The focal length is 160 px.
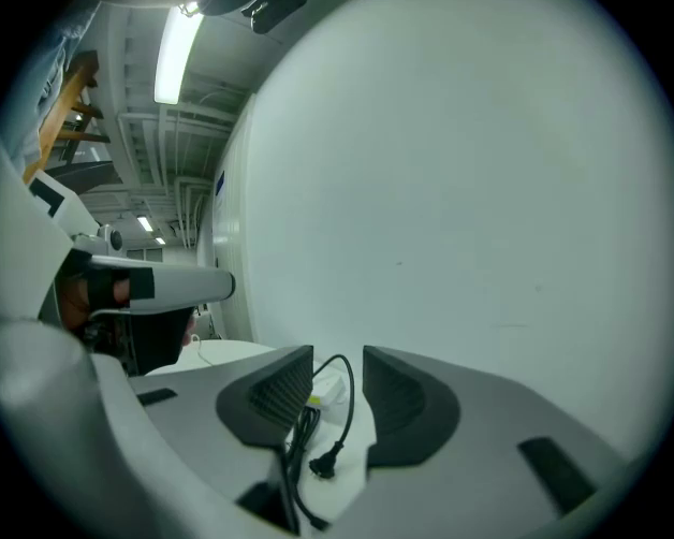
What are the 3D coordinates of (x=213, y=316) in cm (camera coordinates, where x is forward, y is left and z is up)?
(204.4, 185.1, -70.3)

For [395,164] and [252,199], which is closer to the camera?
[395,164]

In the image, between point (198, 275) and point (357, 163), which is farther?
point (357, 163)

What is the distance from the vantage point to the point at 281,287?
492 mm

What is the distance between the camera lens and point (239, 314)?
84.6 centimetres

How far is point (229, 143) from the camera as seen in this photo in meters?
0.910

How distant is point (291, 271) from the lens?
447mm

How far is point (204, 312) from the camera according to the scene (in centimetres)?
234.2

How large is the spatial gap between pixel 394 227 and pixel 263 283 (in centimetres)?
51.4

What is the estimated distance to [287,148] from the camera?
1.357 feet

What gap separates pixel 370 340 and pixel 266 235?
461mm

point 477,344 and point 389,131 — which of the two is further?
point 389,131

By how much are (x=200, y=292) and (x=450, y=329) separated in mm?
291

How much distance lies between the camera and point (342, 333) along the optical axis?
1.124 feet

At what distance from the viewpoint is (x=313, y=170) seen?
347 mm

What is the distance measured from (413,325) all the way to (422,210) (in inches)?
7.03

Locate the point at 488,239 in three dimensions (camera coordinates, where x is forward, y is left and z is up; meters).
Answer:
(0.160, -0.193, 0.037)

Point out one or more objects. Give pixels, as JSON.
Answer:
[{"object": "strip", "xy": [330, 395]}, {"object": "plug", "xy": [323, 463]}]
